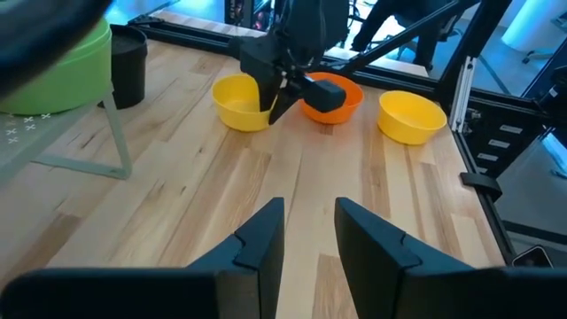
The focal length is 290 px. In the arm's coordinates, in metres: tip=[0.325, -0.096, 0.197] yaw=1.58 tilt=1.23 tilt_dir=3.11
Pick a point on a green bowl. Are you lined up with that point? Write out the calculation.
Green bowl: at (72, 85)
Spot straight below the gripper: below the picture
Gap right in the picture ≈ -0.174 m
Gap up in the picture ≈ 0.136 m
Picture right, in the arm's axes = (cos(yaw), sin(yaw)) = (cos(1.58), sin(1.58)) = (-0.009, 1.000)
Picture up, in the arm's axes = (-sin(yaw), cos(yaw)) = (-1.000, -0.009)
Move = gap right × picture right + gap up × picture up = -0.174 × (-0.009, 1.000) + 0.136 × (-1.000, -0.009) = (-0.134, -0.175) m
New position = tip + move = (0.325, -0.096) + (-0.134, -0.175) = (0.191, -0.271) m
Distance to move = √((-0.134)² + (-0.175)²) = 0.220 m
Lined up (within 0.02 m)? 0.220 ≥ 0.02, so no
